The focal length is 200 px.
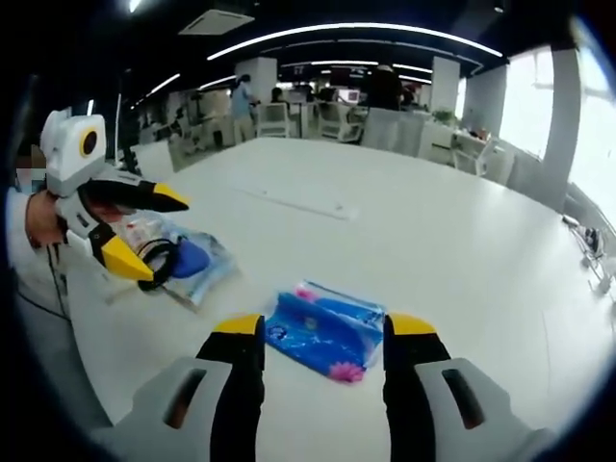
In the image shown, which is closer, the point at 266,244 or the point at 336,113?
the point at 266,244

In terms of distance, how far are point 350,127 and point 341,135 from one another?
211 mm

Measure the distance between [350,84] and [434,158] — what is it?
225.5cm

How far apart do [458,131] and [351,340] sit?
3431 mm

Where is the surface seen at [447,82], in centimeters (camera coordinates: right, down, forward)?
(336.4, -375.0, 354.8)

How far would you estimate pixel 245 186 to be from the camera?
1.791 feet

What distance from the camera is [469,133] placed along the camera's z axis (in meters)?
2.415

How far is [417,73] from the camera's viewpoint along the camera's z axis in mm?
3841

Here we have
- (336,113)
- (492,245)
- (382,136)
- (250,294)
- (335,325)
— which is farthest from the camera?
(336,113)

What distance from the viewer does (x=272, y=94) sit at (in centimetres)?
266.4

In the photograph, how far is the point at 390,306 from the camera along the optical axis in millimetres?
250

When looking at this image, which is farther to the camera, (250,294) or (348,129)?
(348,129)

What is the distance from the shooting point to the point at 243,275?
0.960 ft

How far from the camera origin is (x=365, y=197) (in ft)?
1.612

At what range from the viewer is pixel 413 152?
4.206ft

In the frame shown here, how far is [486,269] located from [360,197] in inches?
13.28

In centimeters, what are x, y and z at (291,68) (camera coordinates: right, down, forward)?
(-48.2, -272.8, 276.8)

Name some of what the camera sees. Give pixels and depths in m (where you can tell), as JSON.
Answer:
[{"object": "clear bag", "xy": [188, 255]}, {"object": "tissue pack", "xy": [322, 332], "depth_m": 0.214}, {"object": "table", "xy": [433, 221], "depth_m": 0.412}]
